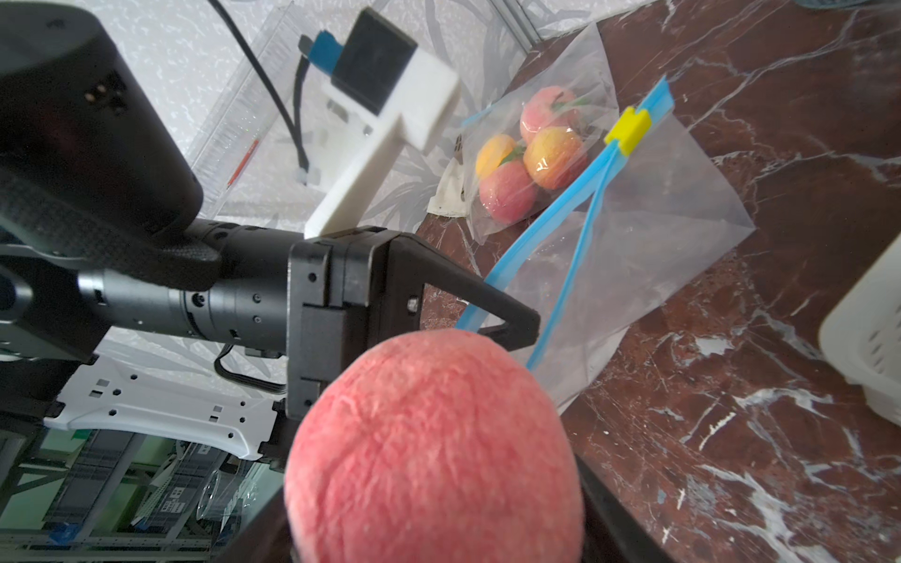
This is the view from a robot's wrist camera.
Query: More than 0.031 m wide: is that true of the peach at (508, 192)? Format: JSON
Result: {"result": true}
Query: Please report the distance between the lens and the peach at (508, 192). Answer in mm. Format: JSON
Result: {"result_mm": 398}
